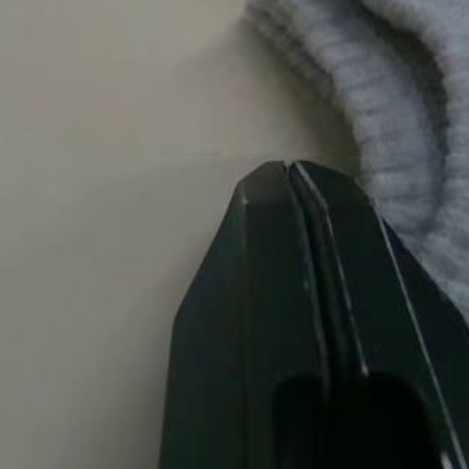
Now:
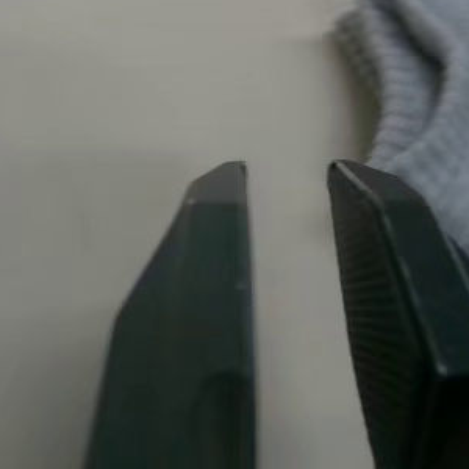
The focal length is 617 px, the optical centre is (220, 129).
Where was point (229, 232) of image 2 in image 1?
on the gripper
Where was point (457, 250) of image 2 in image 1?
on the gripper
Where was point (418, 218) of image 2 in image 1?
on the gripper
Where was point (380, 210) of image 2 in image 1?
on the gripper
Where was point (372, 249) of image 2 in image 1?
on the gripper
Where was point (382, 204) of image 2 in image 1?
on the gripper
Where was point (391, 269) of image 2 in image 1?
on the gripper
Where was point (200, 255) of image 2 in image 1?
on the gripper
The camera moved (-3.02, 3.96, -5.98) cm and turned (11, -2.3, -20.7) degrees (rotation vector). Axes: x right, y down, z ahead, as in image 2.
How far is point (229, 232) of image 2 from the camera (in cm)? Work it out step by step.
Match in image 1: it moves with the camera, so can't triangulate
Depth ~ 7.4 cm
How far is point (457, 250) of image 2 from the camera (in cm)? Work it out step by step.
Match in image 1: it moves with the camera, so can't triangulate
Depth ~ 6.9 cm
